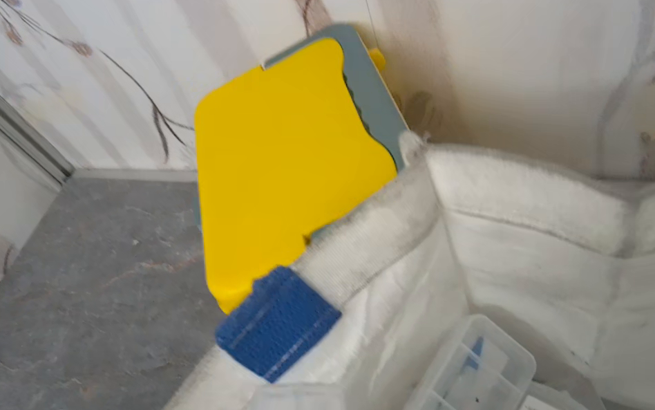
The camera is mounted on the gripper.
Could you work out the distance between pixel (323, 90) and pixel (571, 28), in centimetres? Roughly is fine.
19
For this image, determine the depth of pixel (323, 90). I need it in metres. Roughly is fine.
0.37
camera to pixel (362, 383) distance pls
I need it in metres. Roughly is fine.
0.22
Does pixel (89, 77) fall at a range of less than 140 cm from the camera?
Yes.
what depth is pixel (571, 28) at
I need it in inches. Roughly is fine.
15
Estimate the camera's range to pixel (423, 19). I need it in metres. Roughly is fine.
0.41
